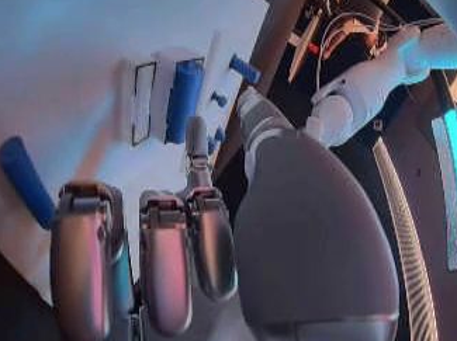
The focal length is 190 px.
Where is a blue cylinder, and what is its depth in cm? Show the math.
Pixel: (187, 82)
Edge pixels: (168, 98), (196, 105)
Size in the image = sqrt((196 - 168)**2 + (105 - 98)**2) = 29 px
True size ~ 2.3 cm
Distance from the camera = focal length * true size / size in the image = 190 * 2.3 / 29 = 15.1 cm
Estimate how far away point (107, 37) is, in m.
0.084
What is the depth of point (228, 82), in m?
0.286
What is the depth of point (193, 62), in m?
0.146
